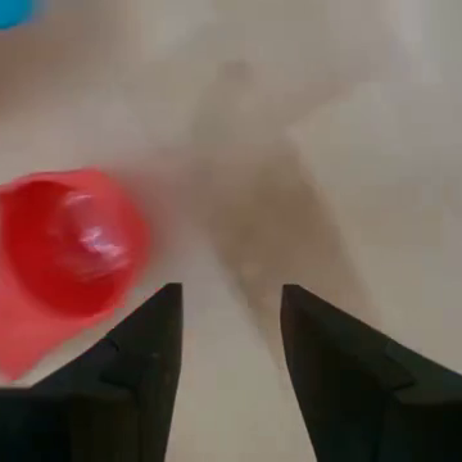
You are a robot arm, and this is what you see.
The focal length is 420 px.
Along the gripper's pointing direction, would the red cup at (62, 258) lie beyond a 0.03 m advance? (Y/N) Answer: Y
hmm, the red cup at (62, 258)... left of my hand or right? Answer: Left, that's it.
